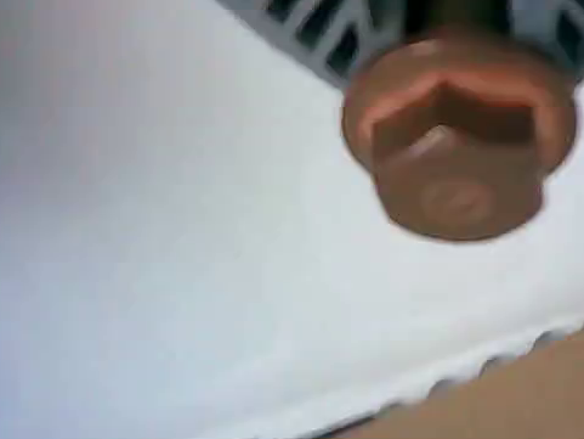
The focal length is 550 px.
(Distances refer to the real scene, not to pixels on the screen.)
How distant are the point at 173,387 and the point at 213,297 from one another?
1.98 inches

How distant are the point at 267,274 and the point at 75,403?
0.121 meters

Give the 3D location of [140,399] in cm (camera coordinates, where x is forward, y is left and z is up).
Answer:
(28.9, 7.9, -9.4)

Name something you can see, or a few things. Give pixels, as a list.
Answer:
- copper bolt (458, 133)

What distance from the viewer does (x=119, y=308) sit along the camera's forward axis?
0.989 feet

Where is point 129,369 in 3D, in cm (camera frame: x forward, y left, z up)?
(29.7, 8.7, -8.0)

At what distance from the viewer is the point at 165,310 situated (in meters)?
0.300

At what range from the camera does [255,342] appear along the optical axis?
29.1cm

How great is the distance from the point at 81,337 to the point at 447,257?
20.1 cm

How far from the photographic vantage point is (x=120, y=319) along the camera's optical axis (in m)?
0.302

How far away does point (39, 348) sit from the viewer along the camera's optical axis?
301mm

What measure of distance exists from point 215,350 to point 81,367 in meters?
0.073

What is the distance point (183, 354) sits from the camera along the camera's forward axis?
294 millimetres

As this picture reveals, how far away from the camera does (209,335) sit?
11.63 inches

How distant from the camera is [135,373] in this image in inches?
11.62
